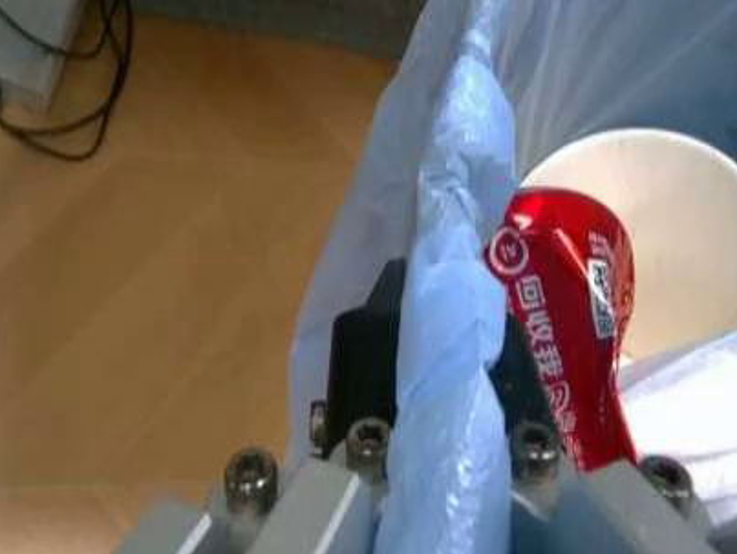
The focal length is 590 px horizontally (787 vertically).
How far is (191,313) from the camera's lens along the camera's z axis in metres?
0.892

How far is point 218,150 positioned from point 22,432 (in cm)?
42.9

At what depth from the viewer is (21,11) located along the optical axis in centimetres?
92.7

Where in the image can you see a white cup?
(684, 249)

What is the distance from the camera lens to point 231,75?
1044mm

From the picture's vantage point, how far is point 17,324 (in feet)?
2.713

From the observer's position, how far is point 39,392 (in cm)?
80.7

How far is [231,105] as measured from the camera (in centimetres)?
102.5

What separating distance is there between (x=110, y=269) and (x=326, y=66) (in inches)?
18.43

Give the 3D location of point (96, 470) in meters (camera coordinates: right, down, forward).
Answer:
(-0.364, 0.195, 0.794)

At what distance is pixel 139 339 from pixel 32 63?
0.364m

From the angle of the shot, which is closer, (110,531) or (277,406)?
(110,531)

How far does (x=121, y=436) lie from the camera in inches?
32.08

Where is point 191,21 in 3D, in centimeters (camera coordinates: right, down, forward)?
(-30.9, -33.6, 105.0)

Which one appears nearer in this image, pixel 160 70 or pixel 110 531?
pixel 110 531

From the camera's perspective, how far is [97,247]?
88.9 centimetres

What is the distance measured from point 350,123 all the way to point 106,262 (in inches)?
17.52

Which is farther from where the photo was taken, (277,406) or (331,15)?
(331,15)
